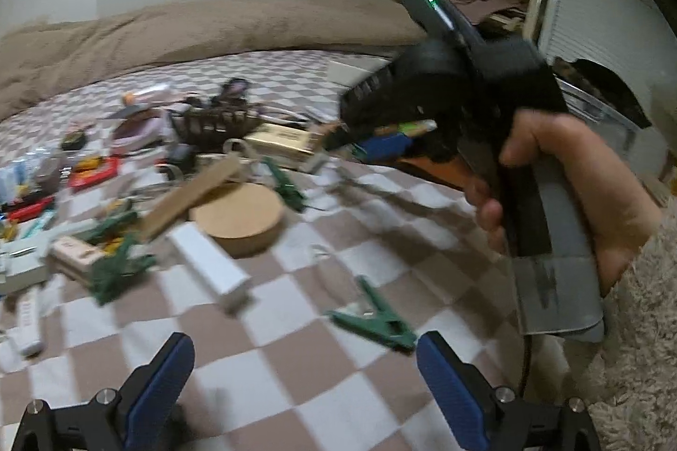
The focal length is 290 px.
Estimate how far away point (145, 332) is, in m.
0.15
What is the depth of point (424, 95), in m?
0.11
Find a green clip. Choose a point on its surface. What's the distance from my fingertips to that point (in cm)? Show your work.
Where the fingertips would meet: at (303, 331), depth ≈ 13.1 cm
Green clip: at (287, 190), depth ≈ 22.7 cm
Ahead = object depth − fingertip depth = 22.7 − 13.1 = 9.6 cm
Right of the fingertips ≈ -1.3 cm
Down from the fingertips ≈ -8.7 cm
Distance = √(ahead² + right² + down²) = √(9.6² + (-1.3)² + (-8.7)²) = 13.0 cm
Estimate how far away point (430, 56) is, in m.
0.10
